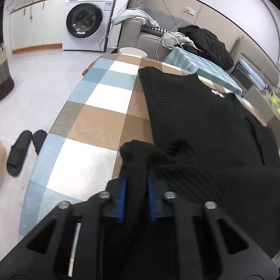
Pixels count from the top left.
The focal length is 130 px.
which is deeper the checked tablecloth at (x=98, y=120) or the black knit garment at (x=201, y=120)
The black knit garment
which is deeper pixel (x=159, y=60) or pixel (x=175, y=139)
Pixel (x=159, y=60)
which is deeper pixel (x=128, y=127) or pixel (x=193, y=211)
Pixel (x=128, y=127)
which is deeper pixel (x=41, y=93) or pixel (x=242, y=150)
Pixel (x=41, y=93)
